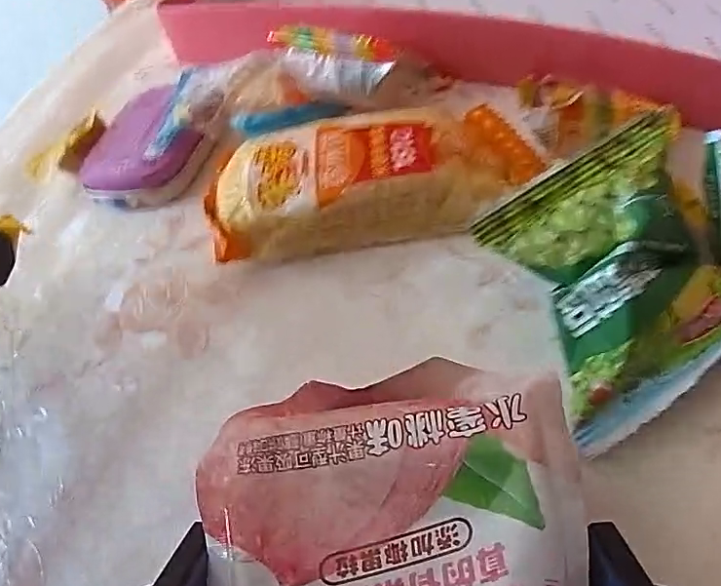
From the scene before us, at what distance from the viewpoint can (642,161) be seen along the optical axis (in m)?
0.13

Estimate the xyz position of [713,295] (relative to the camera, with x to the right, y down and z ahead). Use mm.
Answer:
(81, -1, 121)

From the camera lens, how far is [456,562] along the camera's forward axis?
0.290 feet

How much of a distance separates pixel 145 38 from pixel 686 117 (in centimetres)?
26.9

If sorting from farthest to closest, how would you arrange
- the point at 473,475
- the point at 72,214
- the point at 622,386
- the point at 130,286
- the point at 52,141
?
the point at 52,141
the point at 72,214
the point at 130,286
the point at 622,386
the point at 473,475

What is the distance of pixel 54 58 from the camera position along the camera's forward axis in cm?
58.2

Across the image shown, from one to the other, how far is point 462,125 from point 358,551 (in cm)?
12.8

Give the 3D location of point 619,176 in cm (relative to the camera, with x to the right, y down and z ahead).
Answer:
(5.9, -2.8, 12.7)

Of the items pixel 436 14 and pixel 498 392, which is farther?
pixel 436 14

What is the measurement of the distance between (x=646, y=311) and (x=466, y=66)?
12.5 centimetres

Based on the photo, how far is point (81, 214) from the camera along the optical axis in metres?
0.22

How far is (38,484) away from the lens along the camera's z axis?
0.499 ft

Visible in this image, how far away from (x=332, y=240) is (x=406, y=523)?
0.09 metres

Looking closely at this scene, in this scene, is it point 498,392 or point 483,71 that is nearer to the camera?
point 498,392

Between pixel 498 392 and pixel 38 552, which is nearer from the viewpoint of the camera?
pixel 498 392

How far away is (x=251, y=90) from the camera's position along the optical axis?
19.6cm

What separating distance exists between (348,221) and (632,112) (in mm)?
89

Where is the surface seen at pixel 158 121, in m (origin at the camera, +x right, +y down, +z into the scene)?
(-0.076, -0.065, 0.209)

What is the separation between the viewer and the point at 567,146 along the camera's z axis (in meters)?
0.16

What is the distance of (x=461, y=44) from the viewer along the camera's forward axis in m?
0.20

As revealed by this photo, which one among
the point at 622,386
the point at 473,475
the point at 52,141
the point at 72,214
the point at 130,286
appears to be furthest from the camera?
the point at 52,141

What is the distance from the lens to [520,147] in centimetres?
17.1

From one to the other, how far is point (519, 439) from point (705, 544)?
6.0 cm
